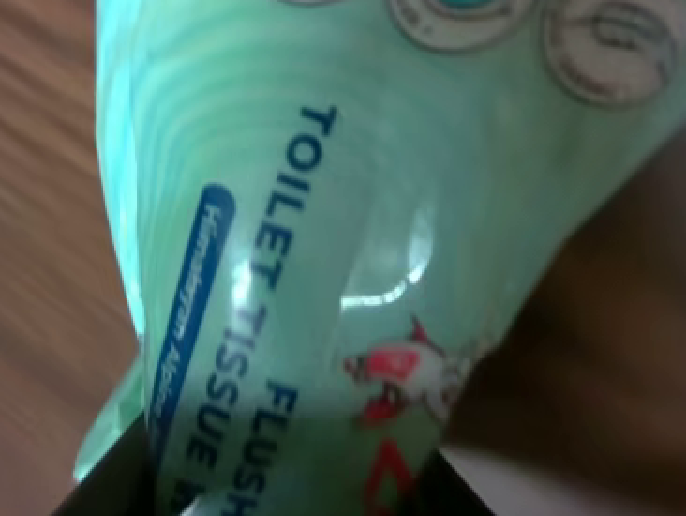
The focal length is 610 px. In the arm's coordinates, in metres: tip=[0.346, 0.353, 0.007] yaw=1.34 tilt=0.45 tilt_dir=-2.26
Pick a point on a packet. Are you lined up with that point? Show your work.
Packet: pixel (409, 55)
Where the gripper would land: (302, 394)
Offset right in the picture ~ 0.020 m
Offset up in the picture ~ 0.057 m
Picture right, in the arm's axes = (cos(yaw), sin(yaw)) = (cos(1.34), sin(1.34)) = (0.229, 0.973)
Picture up, in the arm's axes = (-sin(yaw), cos(yaw)) = (-0.973, 0.229)
Move = offset right * picture right + offset up * picture up = 0.020 * (0.229, 0.973) + 0.057 * (-0.973, 0.229) = (-0.051, 0.033) m
Target = tip + move = (0.346, 0.353) + (-0.051, 0.033) = (0.295, 0.386) m
Length of the move = sqrt((-0.051)**2 + 0.033**2) = 0.061 m
Lined up (within 0.02 m)? 0.061 >= 0.02, so no
